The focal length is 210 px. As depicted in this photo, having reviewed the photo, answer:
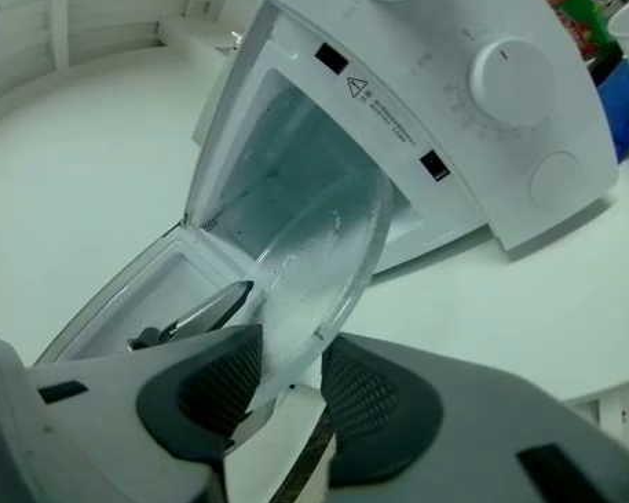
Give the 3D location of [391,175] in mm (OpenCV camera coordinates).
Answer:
(61, -58, 151)

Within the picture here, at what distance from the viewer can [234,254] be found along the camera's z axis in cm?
34.9

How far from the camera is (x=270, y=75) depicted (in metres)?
0.128

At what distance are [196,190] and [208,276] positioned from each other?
0.454ft

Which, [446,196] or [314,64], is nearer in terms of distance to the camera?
[314,64]

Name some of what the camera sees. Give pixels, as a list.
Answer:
- clear glass turntable plate [320, 258]

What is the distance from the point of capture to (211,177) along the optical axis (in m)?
0.225

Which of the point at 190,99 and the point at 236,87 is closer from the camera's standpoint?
the point at 236,87

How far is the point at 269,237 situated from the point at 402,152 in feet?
1.089

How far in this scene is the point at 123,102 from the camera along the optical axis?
2.464ft

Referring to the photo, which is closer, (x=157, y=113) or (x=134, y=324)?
(x=134, y=324)

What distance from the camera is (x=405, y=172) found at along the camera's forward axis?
0.475 ft

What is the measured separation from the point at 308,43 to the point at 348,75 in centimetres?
3.6

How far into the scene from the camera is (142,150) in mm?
768

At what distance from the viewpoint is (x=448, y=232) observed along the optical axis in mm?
165

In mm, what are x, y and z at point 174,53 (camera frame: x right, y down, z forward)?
(-1197, -1684, 1088)

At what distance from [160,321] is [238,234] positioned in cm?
20.3

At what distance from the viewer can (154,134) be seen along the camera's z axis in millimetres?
828
